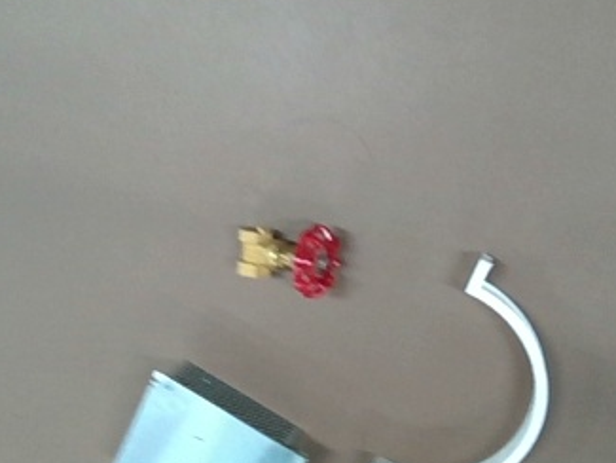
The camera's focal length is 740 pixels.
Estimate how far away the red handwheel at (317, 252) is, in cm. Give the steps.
Actual span ≈ 5.0 cm
Edges: (317, 224), (317, 296)
Span in the image = 296 − 224 = 72 px
Distance = focal length × actual span / span in the image = 740 × 5.0 / 72 = 51.4 cm
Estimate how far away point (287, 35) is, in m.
0.526
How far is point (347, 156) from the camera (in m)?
0.530
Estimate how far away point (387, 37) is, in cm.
51.1
